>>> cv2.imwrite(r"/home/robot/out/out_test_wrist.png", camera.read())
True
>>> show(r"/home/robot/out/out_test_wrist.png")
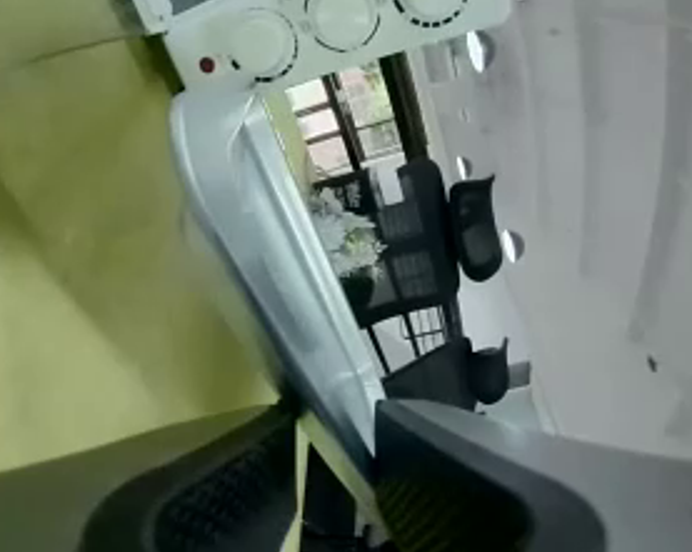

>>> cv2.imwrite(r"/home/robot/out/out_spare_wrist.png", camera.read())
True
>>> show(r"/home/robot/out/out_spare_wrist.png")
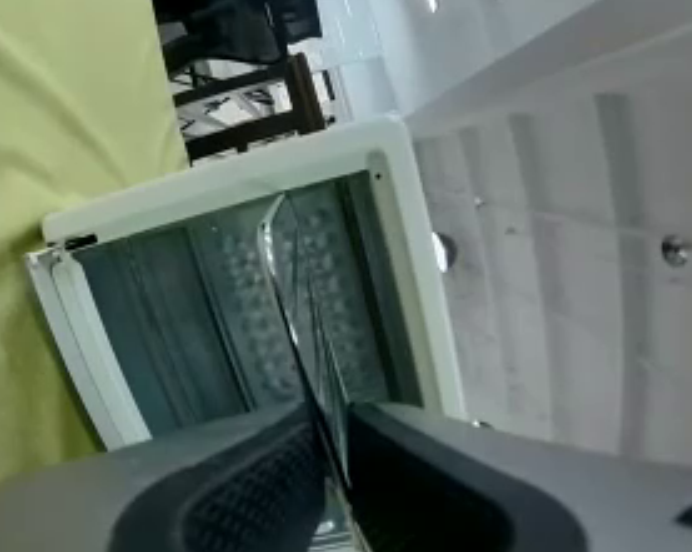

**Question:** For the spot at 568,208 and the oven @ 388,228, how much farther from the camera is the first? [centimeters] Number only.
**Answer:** 341.5

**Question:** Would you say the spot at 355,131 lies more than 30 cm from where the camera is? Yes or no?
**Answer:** No

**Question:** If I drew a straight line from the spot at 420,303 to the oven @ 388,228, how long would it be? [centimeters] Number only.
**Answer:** 5.2

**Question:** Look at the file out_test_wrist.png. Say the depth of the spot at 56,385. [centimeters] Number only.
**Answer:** 14.4

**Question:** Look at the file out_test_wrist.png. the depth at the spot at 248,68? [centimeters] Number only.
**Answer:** 24.2

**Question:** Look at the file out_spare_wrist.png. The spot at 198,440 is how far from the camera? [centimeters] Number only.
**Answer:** 8.3

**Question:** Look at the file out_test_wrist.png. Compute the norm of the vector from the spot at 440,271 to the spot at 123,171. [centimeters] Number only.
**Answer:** 104.9

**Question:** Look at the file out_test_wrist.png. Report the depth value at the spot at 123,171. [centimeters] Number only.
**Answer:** 21.0

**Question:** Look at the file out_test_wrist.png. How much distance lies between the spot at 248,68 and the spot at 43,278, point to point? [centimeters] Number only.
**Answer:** 19.3

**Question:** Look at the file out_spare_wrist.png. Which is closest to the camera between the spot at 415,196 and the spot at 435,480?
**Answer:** spot at 435,480

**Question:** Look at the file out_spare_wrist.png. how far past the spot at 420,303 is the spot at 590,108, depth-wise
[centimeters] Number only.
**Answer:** 264.6

